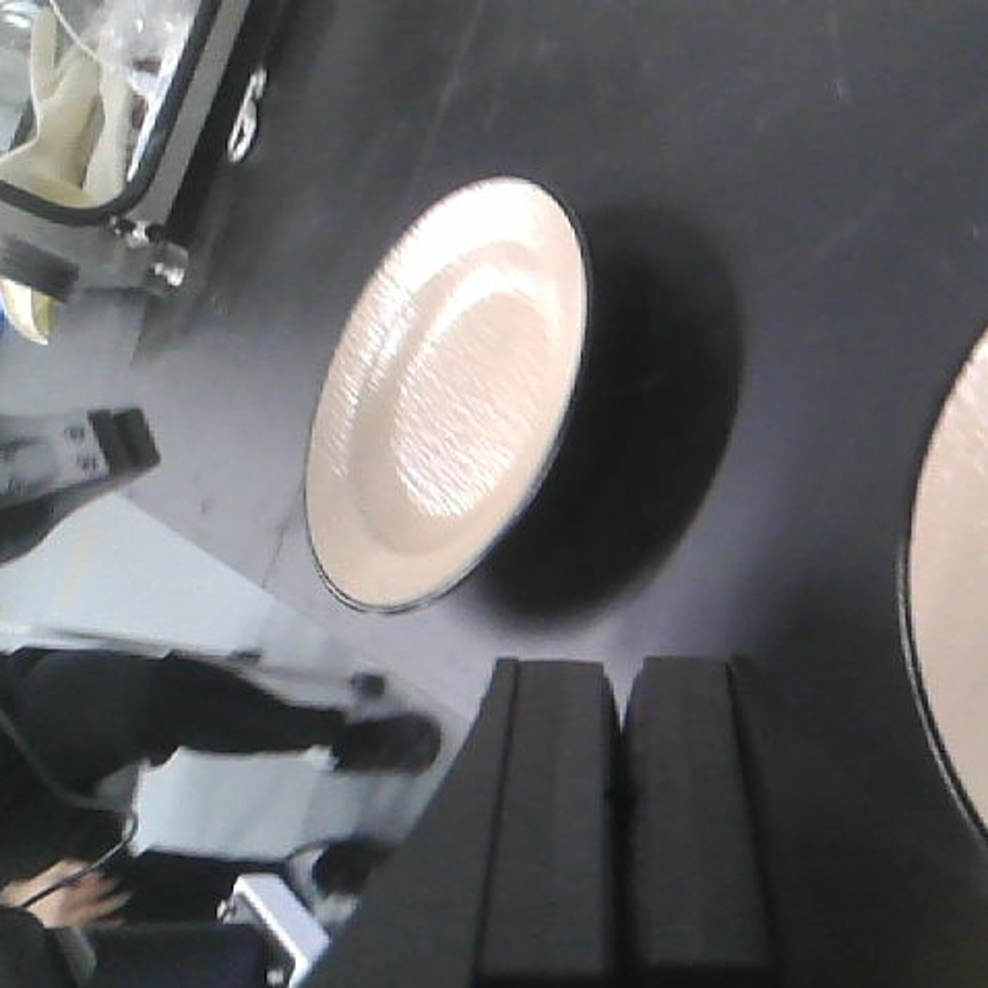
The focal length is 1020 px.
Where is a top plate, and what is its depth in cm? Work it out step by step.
Location: (453, 371)
Endpoints: (375, 609), (519, 180)
Span in pixels = sqrt((519 - 375)**2 + (609 - 180)**2) = 453 px
Real span ~ 21.6 cm
Distance from the camera = focal length * real span / span in pixels = 1020 * 21.6 / 453 = 48.6 cm
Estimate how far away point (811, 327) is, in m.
0.405
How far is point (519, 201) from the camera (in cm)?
49.8
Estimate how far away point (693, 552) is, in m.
0.411
